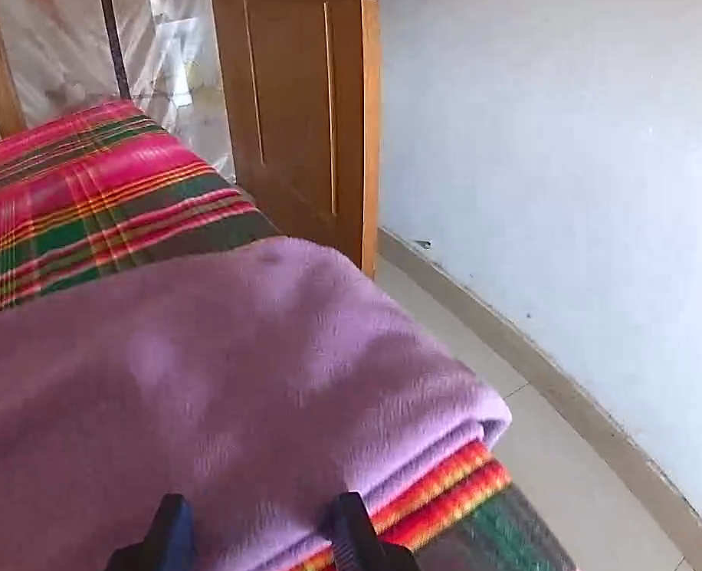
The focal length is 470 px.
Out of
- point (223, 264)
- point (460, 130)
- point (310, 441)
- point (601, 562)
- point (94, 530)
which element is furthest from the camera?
point (460, 130)

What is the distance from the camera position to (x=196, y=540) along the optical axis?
0.328 feet

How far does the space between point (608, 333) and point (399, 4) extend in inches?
36.37

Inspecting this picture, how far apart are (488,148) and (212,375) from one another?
1032 millimetres

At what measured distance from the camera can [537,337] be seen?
1082 mm

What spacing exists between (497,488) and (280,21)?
129.3cm

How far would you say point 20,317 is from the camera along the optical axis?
0.16m

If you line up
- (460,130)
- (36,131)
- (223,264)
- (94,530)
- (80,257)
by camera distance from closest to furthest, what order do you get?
1. (94,530)
2. (223,264)
3. (80,257)
4. (36,131)
5. (460,130)

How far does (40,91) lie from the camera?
1.33m

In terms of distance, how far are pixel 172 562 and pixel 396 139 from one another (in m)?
1.33

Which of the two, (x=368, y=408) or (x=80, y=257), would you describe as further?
(x=80, y=257)

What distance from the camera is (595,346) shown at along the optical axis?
93.5 centimetres

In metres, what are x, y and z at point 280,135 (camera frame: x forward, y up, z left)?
(1.394, 0.469, 0.200)

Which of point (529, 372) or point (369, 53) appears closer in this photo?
point (369, 53)

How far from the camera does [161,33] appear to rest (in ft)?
4.98

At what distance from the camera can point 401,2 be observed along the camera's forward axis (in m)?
1.07

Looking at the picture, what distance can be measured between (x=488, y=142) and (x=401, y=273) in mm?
534

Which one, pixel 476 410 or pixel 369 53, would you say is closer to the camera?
pixel 476 410

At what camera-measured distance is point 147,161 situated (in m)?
0.36

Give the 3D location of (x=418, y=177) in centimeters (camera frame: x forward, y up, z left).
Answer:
(129.6, 30.6, -19.3)

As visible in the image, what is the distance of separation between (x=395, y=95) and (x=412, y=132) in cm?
11.9

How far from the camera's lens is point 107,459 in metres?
0.12

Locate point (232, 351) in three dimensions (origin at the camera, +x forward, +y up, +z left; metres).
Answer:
(0.155, -0.022, 0.040)
